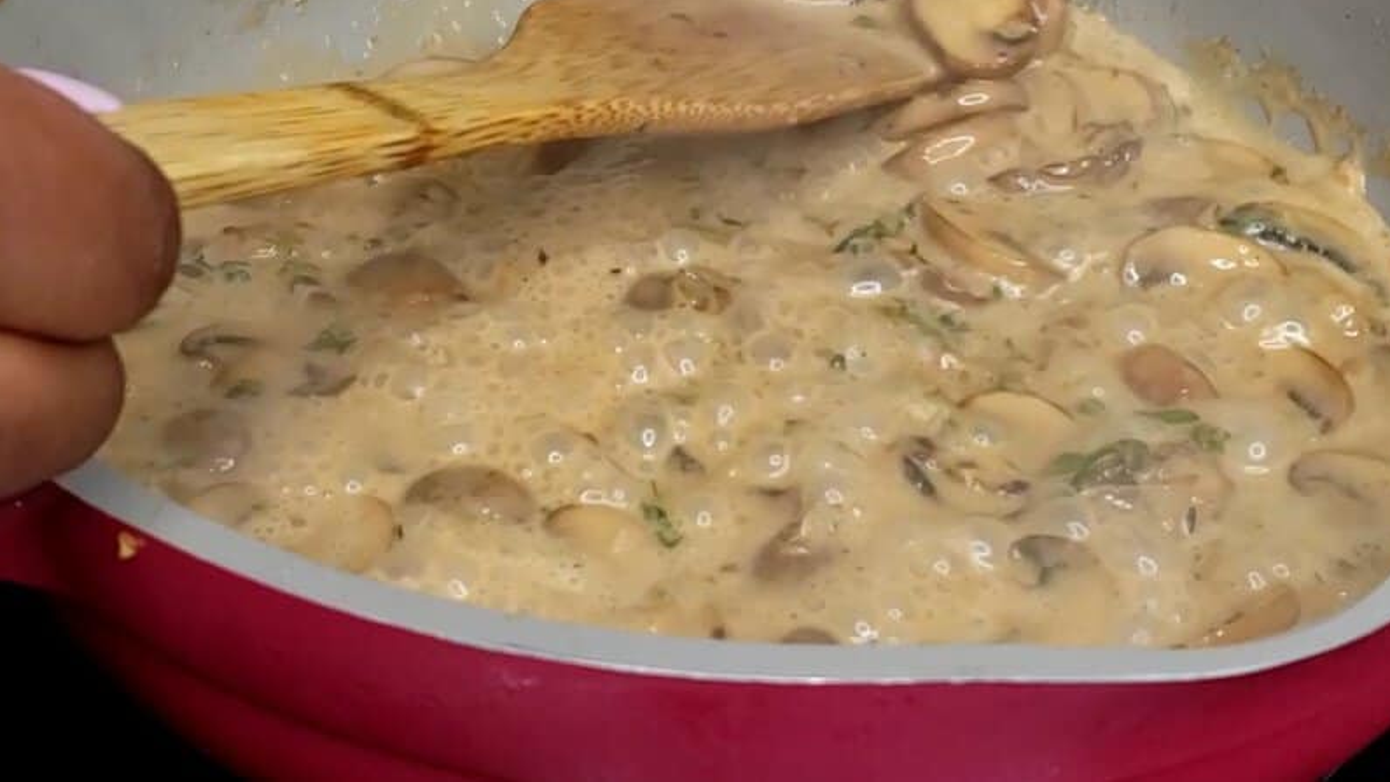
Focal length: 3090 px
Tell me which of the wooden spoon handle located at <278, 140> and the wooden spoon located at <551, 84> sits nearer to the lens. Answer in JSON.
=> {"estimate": "wooden spoon handle"}
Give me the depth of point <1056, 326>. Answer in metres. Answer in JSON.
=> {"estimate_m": 0.541}
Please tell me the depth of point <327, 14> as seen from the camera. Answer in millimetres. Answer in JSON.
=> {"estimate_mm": 609}
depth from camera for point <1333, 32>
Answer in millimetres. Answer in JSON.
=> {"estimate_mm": 563}
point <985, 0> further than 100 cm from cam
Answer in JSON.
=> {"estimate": false}
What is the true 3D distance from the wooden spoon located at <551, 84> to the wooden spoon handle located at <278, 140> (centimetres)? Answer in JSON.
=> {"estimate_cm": 8.8}
